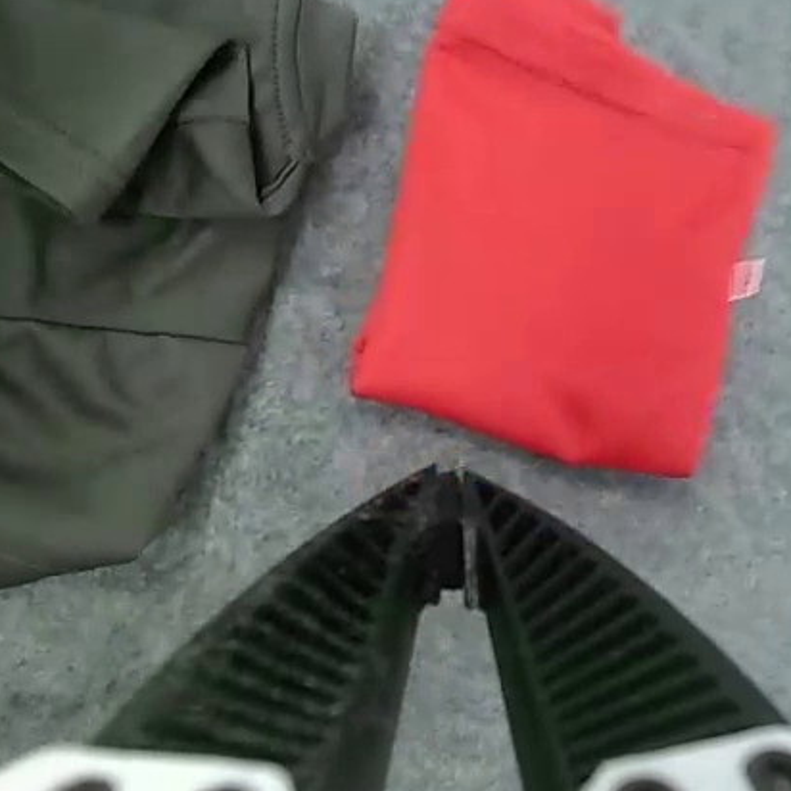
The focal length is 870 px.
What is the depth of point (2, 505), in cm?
25.8
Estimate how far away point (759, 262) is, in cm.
41.9
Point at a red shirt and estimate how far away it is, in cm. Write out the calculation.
Position in the image: (571, 298)
Edges: (517, 443), (619, 26)
Apparent size = √((619 - 517)² + (443 - 26)²) = 429 px
Actual size ≈ 17.6 cm
Depth = focal length × actual size / apparent size = 870 × 17.6 / 429 = 35.7 cm
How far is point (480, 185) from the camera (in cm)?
32.1
